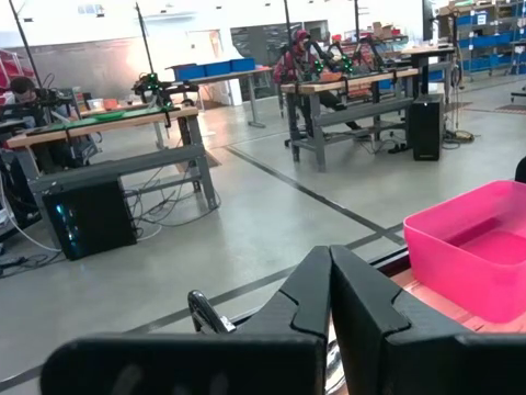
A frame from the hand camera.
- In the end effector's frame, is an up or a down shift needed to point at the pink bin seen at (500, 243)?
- down
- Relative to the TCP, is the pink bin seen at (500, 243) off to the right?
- yes
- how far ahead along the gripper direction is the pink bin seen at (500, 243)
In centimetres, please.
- 29.7 centimetres
